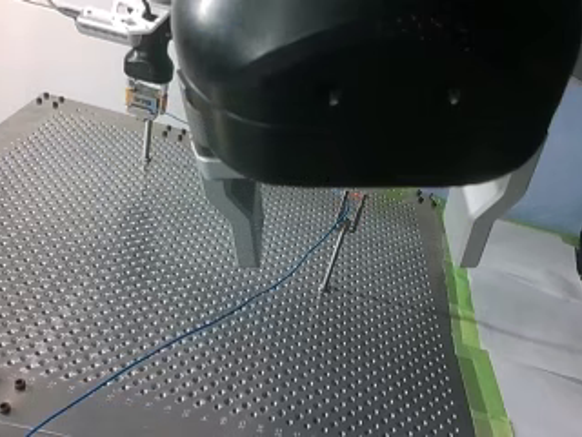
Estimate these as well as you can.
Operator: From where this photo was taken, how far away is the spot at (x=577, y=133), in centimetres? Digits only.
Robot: 137.3
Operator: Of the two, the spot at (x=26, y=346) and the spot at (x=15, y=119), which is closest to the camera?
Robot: spot at (x=26, y=346)
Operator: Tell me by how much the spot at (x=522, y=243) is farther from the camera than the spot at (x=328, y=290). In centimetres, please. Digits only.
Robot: 27.9
